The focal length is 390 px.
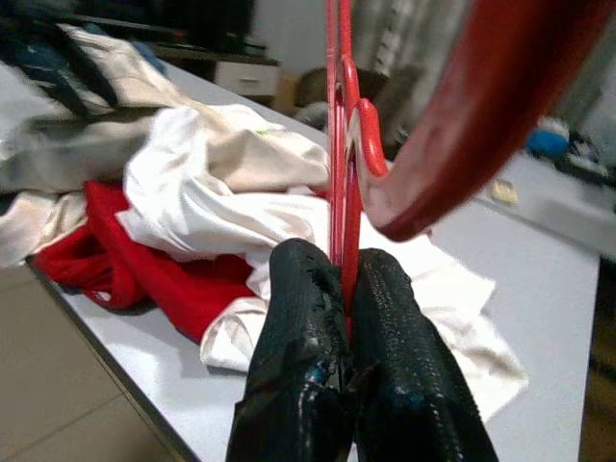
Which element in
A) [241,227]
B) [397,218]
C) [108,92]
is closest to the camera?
[397,218]

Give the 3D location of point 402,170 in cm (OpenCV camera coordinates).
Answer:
(1.6, -0.9, 6.5)

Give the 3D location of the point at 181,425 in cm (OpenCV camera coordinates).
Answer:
(-8.4, 13.0, 25.3)

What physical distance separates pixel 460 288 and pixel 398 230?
35.5 centimetres

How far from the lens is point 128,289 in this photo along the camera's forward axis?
1.005 feet

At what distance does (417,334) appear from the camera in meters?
0.064

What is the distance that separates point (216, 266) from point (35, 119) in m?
0.242

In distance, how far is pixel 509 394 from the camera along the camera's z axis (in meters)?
0.351

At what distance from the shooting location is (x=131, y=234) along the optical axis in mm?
324

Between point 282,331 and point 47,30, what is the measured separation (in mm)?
397

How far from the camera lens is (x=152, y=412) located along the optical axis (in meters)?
0.260

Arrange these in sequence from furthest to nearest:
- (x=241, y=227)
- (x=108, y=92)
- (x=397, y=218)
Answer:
(x=108, y=92) → (x=241, y=227) → (x=397, y=218)

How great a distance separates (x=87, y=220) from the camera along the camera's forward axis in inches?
13.96

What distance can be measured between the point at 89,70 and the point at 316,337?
1.317 ft

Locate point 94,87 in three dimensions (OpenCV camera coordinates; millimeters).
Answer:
(-208, -135, 374)

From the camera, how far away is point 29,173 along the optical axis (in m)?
0.374

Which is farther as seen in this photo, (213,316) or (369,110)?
(213,316)

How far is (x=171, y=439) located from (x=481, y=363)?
0.918ft

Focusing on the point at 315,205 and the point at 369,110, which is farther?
the point at 315,205

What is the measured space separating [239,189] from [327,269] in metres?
0.365

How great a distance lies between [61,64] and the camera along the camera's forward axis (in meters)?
0.349

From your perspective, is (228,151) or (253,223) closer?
(253,223)

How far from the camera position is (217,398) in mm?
278
